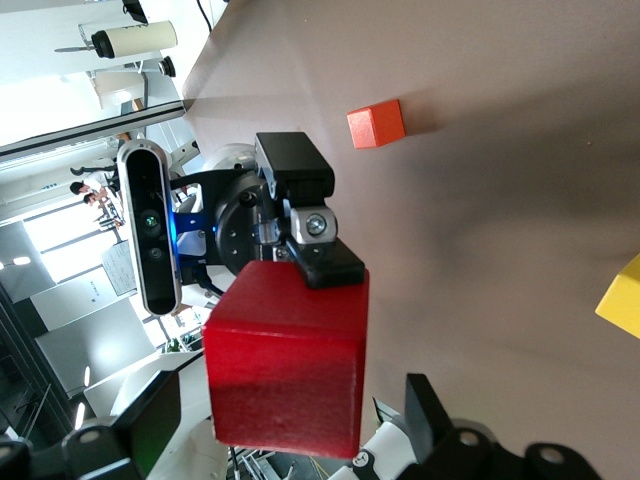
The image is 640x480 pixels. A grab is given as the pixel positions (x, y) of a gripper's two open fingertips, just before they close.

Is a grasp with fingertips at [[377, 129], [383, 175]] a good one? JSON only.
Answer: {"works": false, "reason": "finger_hits_object"}

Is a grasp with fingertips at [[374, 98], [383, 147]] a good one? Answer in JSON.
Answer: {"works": true}

